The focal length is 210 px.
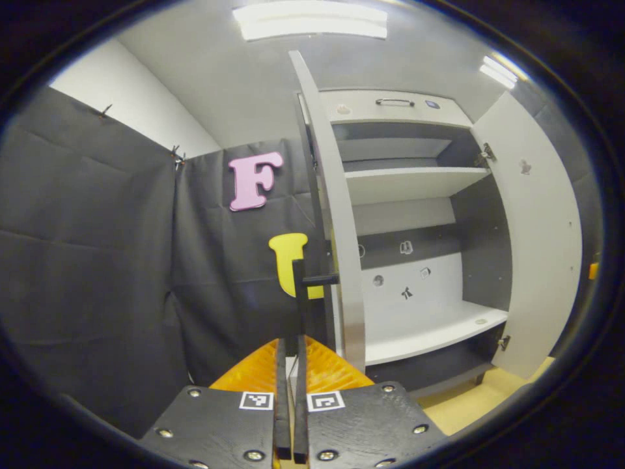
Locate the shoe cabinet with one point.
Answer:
(414, 185)

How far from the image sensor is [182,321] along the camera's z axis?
67.3 cm

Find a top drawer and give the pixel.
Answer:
[394, 107]

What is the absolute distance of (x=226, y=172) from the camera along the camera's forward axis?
0.757 m

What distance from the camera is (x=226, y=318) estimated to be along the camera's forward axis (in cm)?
66.6

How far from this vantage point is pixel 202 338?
2.161ft
